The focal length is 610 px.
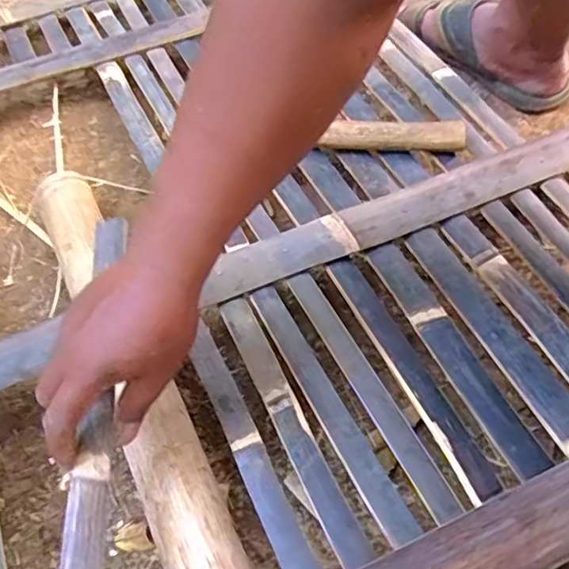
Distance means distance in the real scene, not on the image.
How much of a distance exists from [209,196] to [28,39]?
2.050ft

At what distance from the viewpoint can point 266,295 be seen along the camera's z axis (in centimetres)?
54.4

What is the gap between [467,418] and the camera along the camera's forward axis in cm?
54.2

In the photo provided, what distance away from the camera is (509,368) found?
506 mm

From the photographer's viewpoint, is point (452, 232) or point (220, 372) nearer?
point (220, 372)

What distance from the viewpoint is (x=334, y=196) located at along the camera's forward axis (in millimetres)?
629

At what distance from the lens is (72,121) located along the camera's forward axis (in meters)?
0.746

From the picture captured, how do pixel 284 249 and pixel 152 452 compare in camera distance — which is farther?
pixel 284 249

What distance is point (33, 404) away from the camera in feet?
1.806

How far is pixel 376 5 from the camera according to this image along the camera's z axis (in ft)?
1.085

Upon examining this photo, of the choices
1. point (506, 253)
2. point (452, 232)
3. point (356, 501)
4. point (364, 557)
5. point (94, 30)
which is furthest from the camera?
point (94, 30)

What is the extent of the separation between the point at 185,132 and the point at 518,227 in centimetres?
36.6

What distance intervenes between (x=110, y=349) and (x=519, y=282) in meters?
0.364

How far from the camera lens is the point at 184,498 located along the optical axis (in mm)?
443

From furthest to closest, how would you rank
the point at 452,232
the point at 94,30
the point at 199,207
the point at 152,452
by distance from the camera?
the point at 94,30 > the point at 452,232 > the point at 152,452 > the point at 199,207

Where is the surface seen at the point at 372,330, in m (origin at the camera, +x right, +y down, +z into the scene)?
(0.074, 0.039, 0.527)

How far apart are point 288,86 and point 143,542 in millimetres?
370

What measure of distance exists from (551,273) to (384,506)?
27.0 cm

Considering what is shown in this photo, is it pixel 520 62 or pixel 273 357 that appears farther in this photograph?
pixel 520 62

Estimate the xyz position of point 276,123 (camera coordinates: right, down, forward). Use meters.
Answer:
(-0.005, -0.092, 0.350)

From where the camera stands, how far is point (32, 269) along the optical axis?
63.1cm

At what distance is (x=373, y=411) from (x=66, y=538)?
238 millimetres

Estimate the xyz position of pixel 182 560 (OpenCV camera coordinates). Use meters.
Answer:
(-0.071, 0.192, 0.423)
